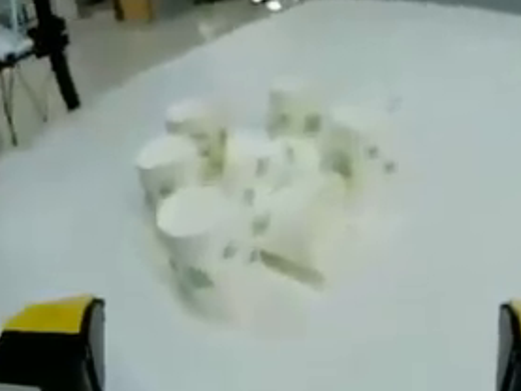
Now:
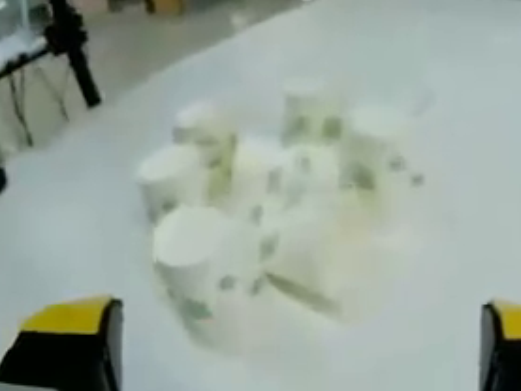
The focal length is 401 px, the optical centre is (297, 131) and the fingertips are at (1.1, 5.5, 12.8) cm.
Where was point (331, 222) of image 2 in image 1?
[316, 205]
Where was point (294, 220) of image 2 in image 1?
[283, 202]
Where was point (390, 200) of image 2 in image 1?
[367, 185]
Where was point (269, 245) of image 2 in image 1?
[261, 223]
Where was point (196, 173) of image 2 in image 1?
[191, 161]
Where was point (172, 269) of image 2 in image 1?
[175, 240]
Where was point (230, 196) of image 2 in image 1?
[223, 180]
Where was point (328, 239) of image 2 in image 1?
[314, 219]
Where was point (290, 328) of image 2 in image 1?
[280, 298]
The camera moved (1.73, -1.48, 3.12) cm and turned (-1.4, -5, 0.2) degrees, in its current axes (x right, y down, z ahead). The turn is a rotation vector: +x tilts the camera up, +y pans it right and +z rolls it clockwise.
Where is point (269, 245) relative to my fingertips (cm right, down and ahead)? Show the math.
Same point in image 1: (261, 223)
Lens distortion: small
Without the rotation = (261, 223) rotated by (1.4, 5, -0.2) degrees = (296, 212)
Disparity in y = 212 - 245 = -33 px
Pixels from centre = 212 - 131 = 81 px
Depth = (focal length * move down - pixels from centre * move ahead) / disparity = (401 * (-1.48) - 81 * 3.12) / (-33) = (-593.48 - 252.72) / (-33) = -846.2 / (-33) = 25.6 cm
Right of the camera: about -1.8 cm
Down from the camera: about 7.5 cm
Offset = (right, down, depth) - fingertips = (-1.8, 7.5, 25.6) - (1.1, 5.5, 12.8) = (-2.9, 2.0, 12.8) cm
Between the fingers? no
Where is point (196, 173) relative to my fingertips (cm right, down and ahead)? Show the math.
Same point in image 1: (191, 161)
Lens distortion: small
Without the rotation = (191, 161) rotated by (1.4, 5, -0.2) degrees = (228, 151)
Disparity in x = 228 - 196 = 32 px
Pixels from centre = 228 - 297 = -69 px
Depth = (focal length * move right - pixels from centre * move ahead) / disparity = (401 * 1.73 - (-69) * 3.12) / 32 = (693.73 - (-215.28)) / 32 = 909.01 / 32 = 28.4 cm
Right of the camera: about -7.3 cm
Down from the camera: about 3.1 cm
Offset = (right, down, depth) - fingertips = (-7.3, 3.1, 28.4) - (1.1, 5.5, 12.8) = (-8.4, -2.4, 15.6) cm
Between the fingers? no
